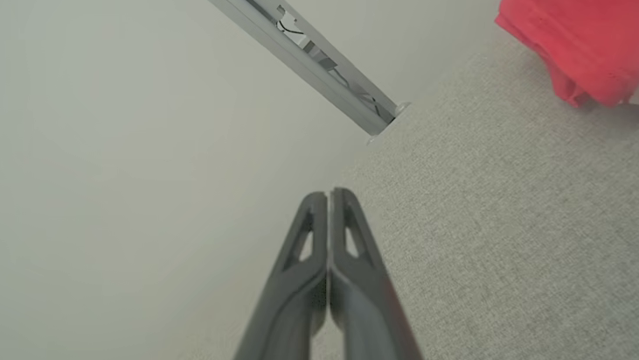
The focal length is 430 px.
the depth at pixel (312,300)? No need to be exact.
approximately 8 cm
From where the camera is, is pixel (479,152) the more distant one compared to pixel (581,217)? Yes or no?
yes
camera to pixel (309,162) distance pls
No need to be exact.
approximately 79 cm
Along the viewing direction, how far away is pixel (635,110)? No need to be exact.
approximately 21 cm
